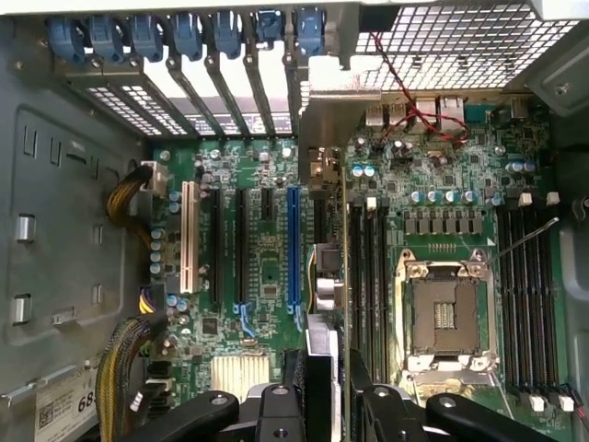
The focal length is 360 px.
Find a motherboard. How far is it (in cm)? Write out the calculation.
Pixel: (453, 318)
Edges: (151, 273), (560, 273)
Apparent size = 560 - 151 = 409 px
True size ~ 31.8 cm
Depth = focal length * true size / apparent size = 360 * 31.8 / 409 = 28.0 cm
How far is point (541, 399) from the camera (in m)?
0.254
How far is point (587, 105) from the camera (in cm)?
21.9
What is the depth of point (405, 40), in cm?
19.5
